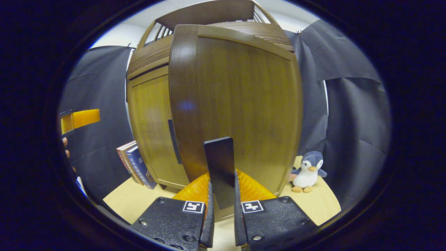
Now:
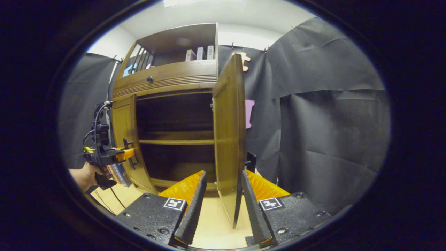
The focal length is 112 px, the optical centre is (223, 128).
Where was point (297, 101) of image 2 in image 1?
[348, 86]
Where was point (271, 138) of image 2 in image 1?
[318, 125]
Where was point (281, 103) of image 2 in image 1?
[328, 86]
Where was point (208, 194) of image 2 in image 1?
hidden
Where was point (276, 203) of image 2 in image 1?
on the gripper
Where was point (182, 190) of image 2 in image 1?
on the gripper
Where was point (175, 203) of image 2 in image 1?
on the gripper
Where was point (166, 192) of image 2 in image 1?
on the gripper
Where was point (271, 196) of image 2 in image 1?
on the gripper
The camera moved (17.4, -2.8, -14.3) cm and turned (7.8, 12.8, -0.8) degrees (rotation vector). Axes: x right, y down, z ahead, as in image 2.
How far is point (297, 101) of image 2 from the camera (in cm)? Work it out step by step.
Match in image 1: (348, 86)
Lens distortion: too large to triangulate
Estimated depth: about 61.0 cm
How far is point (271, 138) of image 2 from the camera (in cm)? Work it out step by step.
Match in image 1: (318, 125)
Lens distortion: too large to triangulate
Estimated depth: about 103.0 cm
